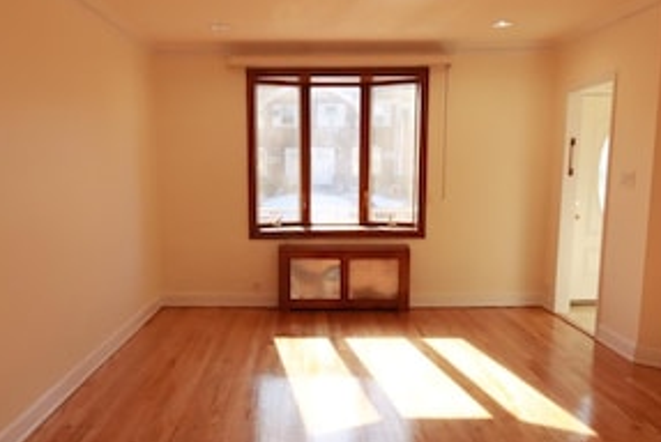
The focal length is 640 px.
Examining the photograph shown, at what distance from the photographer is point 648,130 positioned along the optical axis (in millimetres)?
4545

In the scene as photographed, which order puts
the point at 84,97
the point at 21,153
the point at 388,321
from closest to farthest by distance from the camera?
1. the point at 21,153
2. the point at 84,97
3. the point at 388,321

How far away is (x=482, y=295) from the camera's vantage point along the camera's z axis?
6.53 m

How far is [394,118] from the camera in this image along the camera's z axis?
643 centimetres

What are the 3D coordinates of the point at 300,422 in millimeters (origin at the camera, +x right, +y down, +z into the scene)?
(-171, 1126, 3444)

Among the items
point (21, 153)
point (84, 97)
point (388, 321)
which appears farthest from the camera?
point (388, 321)

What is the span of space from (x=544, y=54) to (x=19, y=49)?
4.77 m

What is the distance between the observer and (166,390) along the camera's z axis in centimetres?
393

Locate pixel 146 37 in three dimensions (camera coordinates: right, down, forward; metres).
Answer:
(-1.62, -1.57, 5.72)

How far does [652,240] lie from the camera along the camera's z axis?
4.50 m

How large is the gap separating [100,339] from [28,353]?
120 cm

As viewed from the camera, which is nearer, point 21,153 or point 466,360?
point 21,153

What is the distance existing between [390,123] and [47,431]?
4313 mm

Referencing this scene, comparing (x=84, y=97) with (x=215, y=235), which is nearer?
(x=84, y=97)

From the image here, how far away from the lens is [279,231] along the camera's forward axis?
642cm

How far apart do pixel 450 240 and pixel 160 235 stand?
9.49 feet

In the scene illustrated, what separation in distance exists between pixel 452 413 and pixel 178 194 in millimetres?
3751

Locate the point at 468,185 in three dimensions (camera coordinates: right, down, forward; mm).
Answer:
(1342, -318, 6431)

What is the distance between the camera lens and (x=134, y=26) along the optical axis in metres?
5.23

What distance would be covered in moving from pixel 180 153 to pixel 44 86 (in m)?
2.72

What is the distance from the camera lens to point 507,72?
6345mm

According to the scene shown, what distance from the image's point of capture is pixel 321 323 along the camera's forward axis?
5806mm
